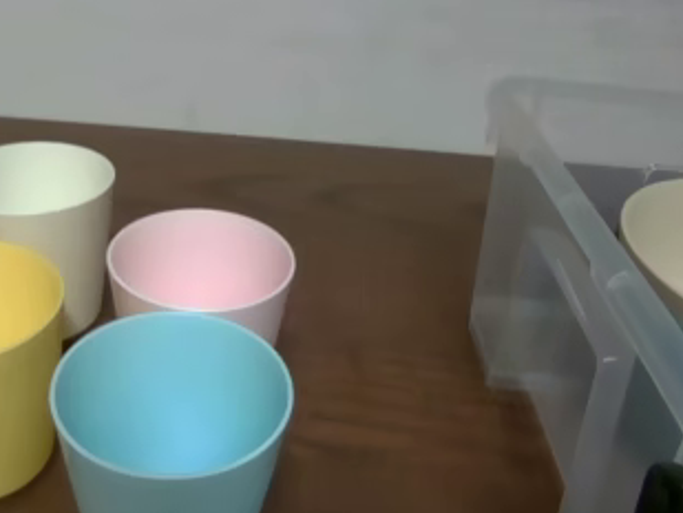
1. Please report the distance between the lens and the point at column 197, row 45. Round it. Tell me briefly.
Its depth is about 22 inches.
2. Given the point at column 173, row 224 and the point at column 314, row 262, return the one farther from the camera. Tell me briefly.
The point at column 314, row 262 is further.
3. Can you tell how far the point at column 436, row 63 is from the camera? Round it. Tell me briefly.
Around 23 inches.
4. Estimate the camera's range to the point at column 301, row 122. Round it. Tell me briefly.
Its depth is about 24 inches.
